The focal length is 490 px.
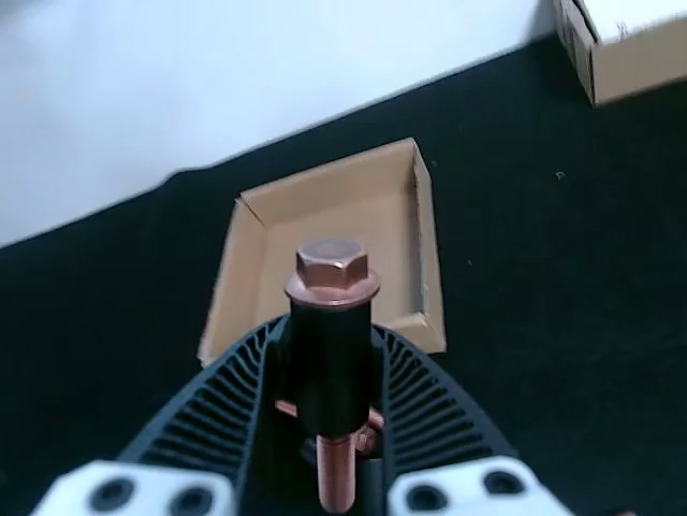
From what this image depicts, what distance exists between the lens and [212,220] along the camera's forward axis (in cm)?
48.5

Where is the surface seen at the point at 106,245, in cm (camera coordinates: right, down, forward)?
(-26.0, -0.6, 55.0)

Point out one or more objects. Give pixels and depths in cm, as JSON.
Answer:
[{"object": "black sleeve", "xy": [330, 371], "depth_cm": 11.7}, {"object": "copper bolt", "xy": [331, 272], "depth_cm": 11.1}]

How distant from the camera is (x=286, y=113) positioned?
1.568 ft

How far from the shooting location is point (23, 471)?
1.317ft

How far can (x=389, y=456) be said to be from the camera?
0.282 ft

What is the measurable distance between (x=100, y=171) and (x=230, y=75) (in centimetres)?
19.6

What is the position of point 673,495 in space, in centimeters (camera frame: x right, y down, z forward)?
(14.7, 10.7, 21.2)

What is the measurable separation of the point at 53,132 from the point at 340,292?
0.491 metres

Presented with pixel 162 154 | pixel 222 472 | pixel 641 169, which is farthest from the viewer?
pixel 162 154

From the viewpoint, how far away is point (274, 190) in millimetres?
392

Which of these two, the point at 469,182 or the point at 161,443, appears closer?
the point at 161,443

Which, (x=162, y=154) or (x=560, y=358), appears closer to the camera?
(x=560, y=358)

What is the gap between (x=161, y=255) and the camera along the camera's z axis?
1.605ft

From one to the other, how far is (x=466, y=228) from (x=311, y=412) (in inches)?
9.80

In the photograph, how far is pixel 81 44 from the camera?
1.370 ft

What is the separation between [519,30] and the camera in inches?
16.40

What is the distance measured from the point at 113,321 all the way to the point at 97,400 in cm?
8.0
